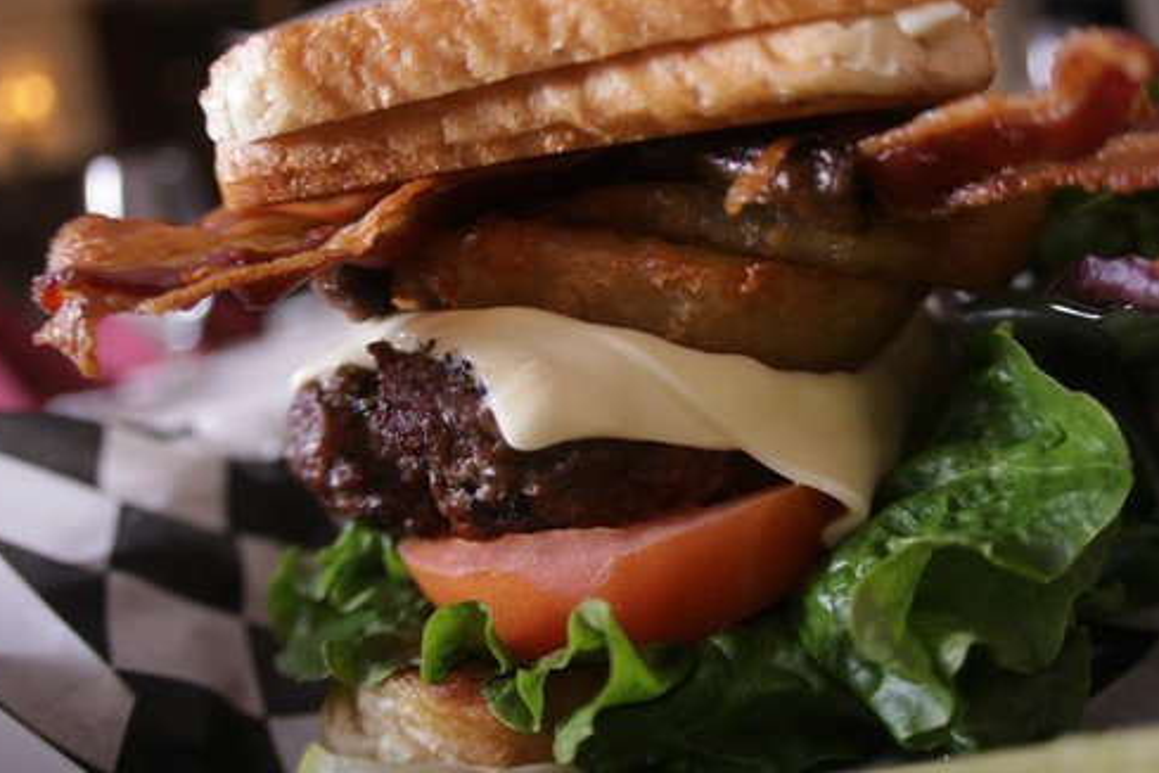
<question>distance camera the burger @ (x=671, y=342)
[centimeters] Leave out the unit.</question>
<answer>29</answer>
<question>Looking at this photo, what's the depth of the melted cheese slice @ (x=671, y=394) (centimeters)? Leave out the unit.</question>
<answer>28</answer>
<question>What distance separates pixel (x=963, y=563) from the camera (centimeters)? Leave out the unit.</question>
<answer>28</answer>
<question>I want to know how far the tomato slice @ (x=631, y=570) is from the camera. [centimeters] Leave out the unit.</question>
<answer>28</answer>
